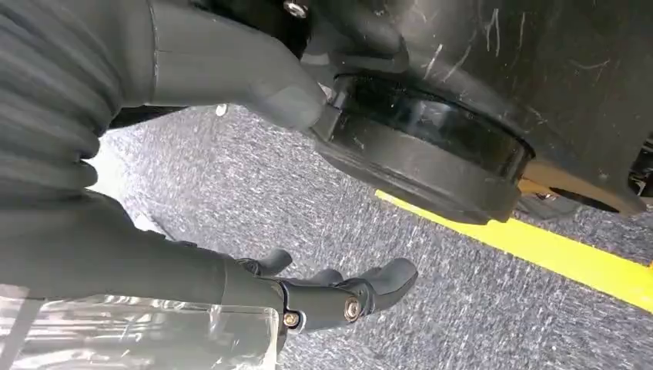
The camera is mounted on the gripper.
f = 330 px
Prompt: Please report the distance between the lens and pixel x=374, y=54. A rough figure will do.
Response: About 12 centimeters

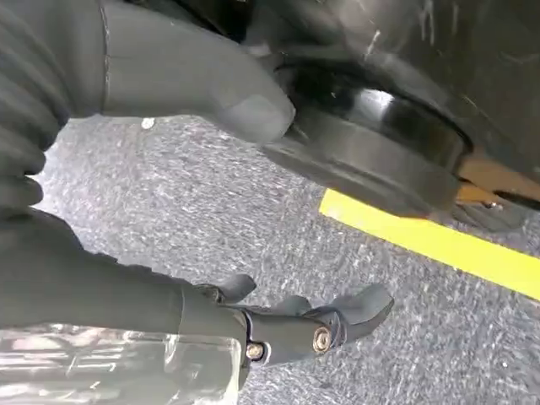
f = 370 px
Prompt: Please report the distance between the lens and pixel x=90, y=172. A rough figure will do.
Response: About 116 centimeters

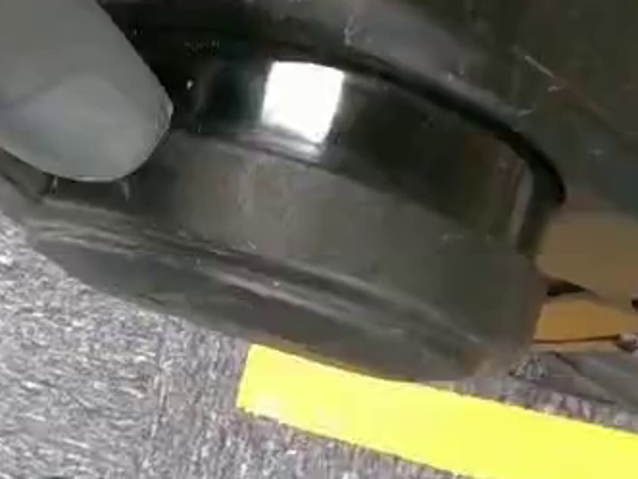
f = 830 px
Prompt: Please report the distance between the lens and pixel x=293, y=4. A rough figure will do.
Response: About 12 centimeters

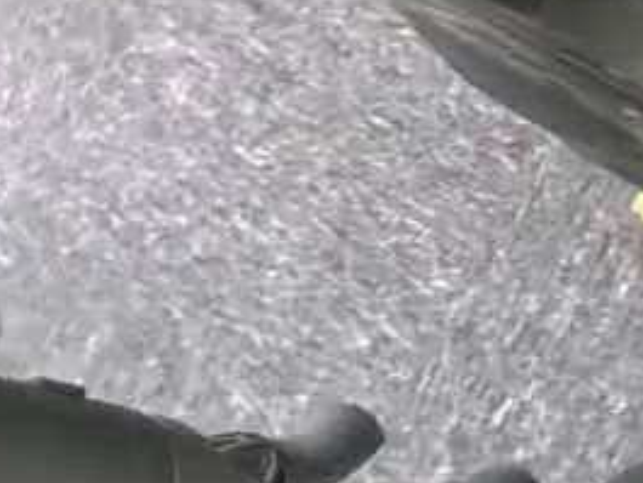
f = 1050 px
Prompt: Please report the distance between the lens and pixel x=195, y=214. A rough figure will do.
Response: About 93 centimeters

